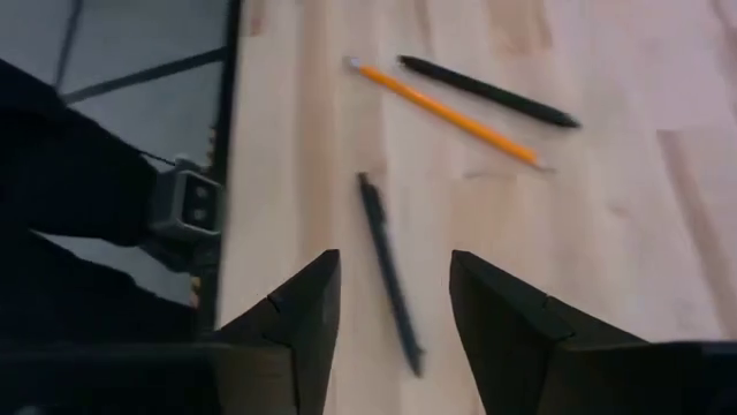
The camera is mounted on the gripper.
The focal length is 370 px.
camera-to-pixel (519, 226) distance: 24.3 cm
d(pixel (357, 194), pixel (519, 226)): 11.6 cm
pixel (357, 194) depth value: 28.4 cm
pixel (166, 85) vs pixel (590, 47) nearer: pixel (590, 47)
pixel (362, 208) camera range: 28.0 cm
